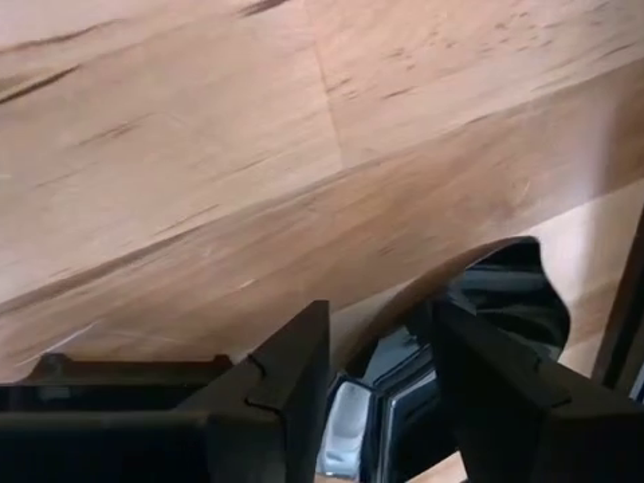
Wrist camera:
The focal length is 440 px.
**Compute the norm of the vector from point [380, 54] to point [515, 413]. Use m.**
~0.071 m.

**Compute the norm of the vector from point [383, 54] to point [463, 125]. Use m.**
~0.029 m.

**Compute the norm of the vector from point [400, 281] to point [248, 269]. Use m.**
~0.047 m.

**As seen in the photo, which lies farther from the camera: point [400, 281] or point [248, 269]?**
Point [400, 281].

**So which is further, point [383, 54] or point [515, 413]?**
Point [383, 54].

